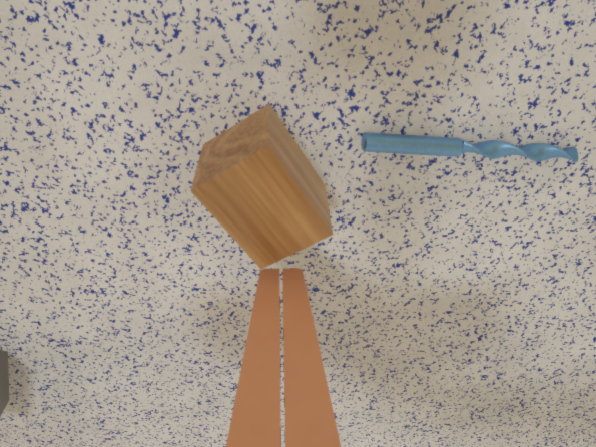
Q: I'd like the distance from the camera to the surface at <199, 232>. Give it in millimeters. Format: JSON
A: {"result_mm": 186}
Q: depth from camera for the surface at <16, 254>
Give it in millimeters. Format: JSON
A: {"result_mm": 189}
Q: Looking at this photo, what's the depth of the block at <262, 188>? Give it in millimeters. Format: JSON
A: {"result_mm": 138}
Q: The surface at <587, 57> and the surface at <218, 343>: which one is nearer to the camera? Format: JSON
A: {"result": "surface at <587, 57>"}
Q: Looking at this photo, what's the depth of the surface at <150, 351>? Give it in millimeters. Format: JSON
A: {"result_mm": 232}
